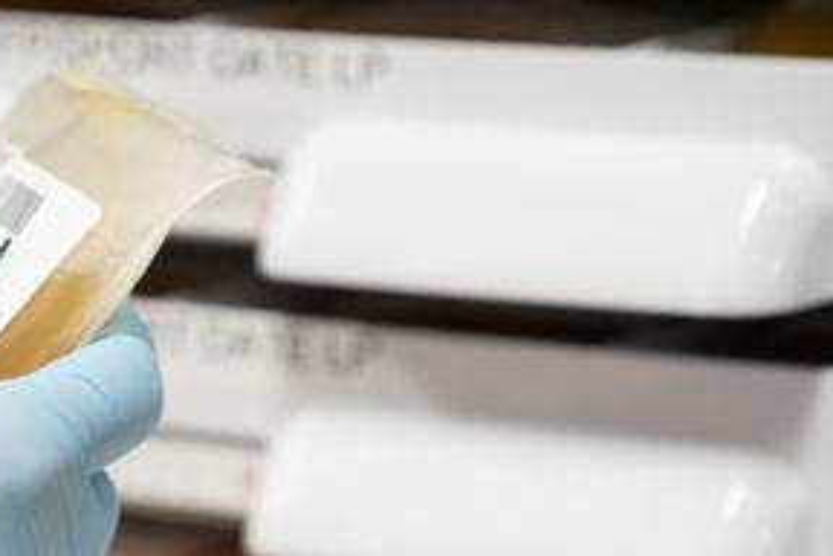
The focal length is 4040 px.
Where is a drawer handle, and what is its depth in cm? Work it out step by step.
Location: (553, 218)
Endpoints: (276, 201), (831, 236)
Apparent size = sqrt((831 - 276)^2 + (236 - 201)^2) = 556 px
True size ≈ 13.9 cm
Depth = focal length * true size / apparent size = 4040 * 13.9 / 556 = 101.0 cm
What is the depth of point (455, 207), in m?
1.020
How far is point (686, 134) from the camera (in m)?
1.019
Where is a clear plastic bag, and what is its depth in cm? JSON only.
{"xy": [33, 236], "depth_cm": 87.5}
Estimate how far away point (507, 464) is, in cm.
102.8
